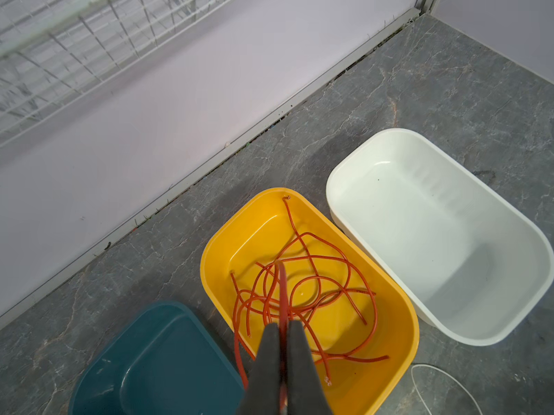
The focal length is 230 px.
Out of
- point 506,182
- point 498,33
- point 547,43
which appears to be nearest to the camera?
point 506,182

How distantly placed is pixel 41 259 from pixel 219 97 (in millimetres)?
365

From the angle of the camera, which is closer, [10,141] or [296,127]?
[10,141]

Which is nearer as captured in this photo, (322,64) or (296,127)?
(296,127)

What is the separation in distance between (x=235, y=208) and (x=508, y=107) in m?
0.491

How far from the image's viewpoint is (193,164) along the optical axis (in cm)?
43.6

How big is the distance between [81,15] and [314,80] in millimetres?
366

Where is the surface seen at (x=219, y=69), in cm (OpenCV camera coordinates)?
(-8.5, -19.1, 34.2)

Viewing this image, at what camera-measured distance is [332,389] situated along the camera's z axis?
0.934ft

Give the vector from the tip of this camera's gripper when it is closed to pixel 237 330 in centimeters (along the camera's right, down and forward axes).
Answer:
(-4.4, 7.8, 16.9)

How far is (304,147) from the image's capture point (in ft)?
1.355

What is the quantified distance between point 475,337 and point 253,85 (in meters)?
0.433

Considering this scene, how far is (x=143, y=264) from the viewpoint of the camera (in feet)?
1.233

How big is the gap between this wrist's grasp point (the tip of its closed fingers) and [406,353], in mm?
215

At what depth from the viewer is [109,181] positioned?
35.1 cm

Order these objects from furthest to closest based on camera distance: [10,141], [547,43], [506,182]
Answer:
[547,43], [506,182], [10,141]

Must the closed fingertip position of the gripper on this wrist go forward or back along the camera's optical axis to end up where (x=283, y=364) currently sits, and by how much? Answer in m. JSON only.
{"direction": "back", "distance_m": 0.020}

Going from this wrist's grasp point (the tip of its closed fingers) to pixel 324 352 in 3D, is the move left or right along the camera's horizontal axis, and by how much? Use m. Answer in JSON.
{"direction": "right", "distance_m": 0.060}

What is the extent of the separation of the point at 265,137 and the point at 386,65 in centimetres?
27.4

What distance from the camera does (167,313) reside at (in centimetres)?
31.4

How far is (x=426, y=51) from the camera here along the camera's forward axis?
0.456 m

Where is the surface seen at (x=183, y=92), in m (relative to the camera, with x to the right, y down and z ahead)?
(-0.133, -0.154, 0.333)

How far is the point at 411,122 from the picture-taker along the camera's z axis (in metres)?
0.404

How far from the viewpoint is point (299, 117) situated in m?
0.438

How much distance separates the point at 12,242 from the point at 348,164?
1.553 ft

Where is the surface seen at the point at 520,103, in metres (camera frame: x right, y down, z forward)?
(0.417, -0.167, 0.393)
